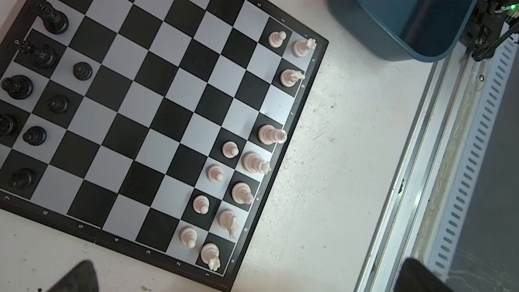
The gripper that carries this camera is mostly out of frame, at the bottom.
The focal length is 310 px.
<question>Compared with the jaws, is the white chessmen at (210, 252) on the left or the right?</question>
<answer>left</answer>
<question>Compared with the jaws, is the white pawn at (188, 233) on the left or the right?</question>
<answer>left</answer>
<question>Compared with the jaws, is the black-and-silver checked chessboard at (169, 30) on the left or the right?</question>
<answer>left</answer>
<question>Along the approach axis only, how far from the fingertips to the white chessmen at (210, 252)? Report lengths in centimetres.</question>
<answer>15.0cm</answer>
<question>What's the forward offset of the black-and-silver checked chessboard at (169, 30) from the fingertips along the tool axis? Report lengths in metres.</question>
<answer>0.249m</answer>
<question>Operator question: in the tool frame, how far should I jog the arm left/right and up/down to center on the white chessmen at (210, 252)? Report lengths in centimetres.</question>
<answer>3.1cm left and 17.0cm down</answer>
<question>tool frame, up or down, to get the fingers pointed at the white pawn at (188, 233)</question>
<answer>down</answer>
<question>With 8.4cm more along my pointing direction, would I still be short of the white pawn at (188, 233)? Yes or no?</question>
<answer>yes</answer>
